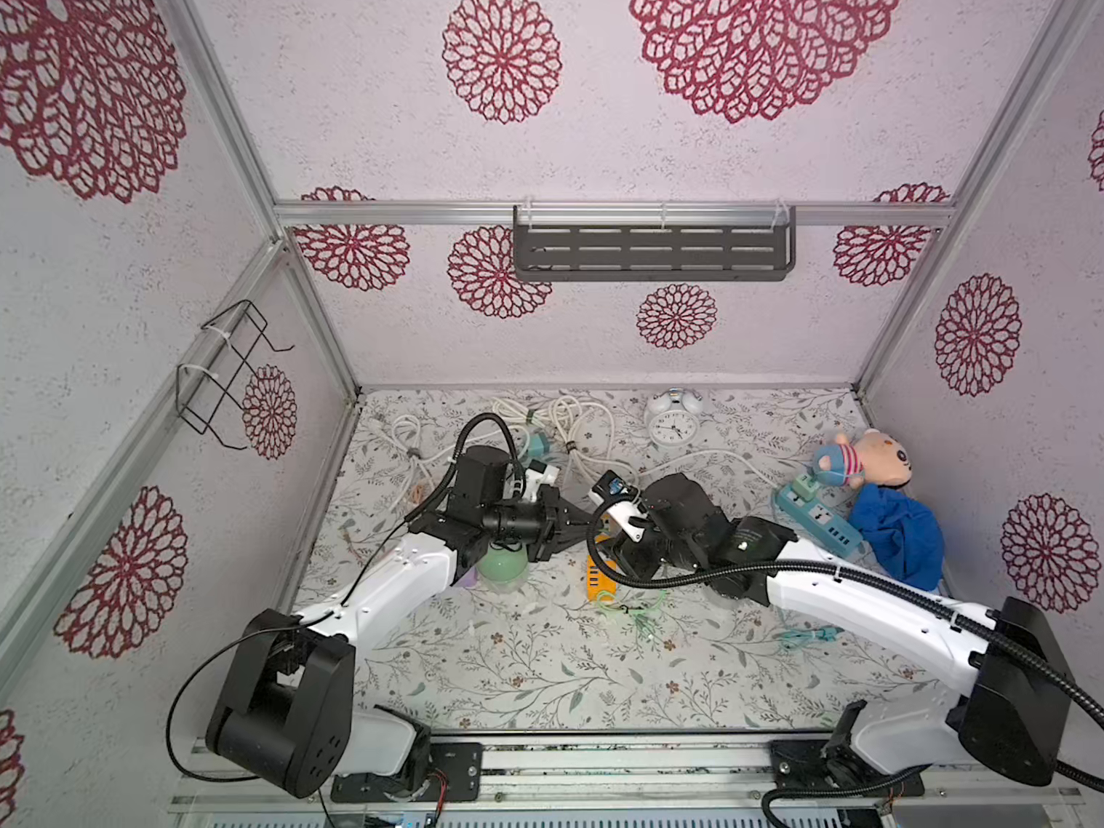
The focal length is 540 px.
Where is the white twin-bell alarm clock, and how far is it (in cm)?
(673, 415), 106.9 cm
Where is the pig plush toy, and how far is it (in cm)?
(877, 460), 101.4 cm
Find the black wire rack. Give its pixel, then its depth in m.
(212, 396), 0.776 m
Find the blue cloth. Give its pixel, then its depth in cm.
(900, 533), 94.3 cm
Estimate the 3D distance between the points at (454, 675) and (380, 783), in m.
0.177
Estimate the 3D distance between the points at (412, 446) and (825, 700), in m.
0.868
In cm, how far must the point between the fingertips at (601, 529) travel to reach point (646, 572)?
10.4
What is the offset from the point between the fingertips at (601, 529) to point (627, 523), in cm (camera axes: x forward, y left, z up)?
-10.1, -2.9, 2.4
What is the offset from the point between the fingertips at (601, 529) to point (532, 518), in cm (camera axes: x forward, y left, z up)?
-5.7, 9.5, 2.4
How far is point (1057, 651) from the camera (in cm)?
44.5
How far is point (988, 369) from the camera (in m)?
0.913
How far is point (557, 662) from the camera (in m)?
0.854
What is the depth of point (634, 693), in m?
0.828
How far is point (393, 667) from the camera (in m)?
0.850
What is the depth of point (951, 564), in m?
1.003
